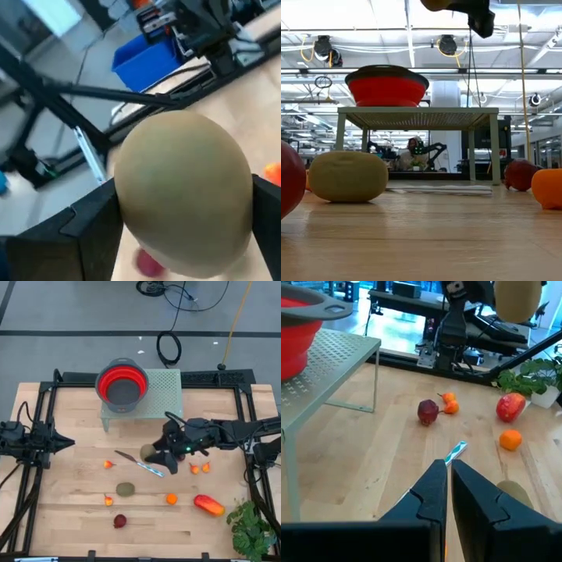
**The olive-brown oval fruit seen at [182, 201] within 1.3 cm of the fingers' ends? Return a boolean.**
false

